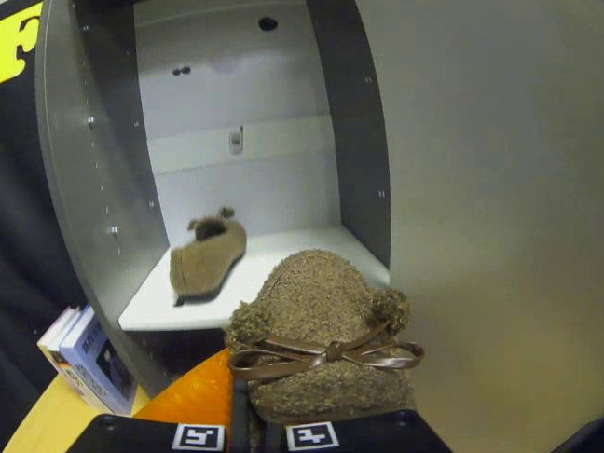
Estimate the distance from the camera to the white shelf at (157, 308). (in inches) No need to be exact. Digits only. 12
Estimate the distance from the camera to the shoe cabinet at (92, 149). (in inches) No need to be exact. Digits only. 11
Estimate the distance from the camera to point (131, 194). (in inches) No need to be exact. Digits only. 15
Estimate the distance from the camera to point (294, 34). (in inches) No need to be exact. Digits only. 18
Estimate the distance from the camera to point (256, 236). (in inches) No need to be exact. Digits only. 23
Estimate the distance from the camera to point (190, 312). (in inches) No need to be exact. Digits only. 12
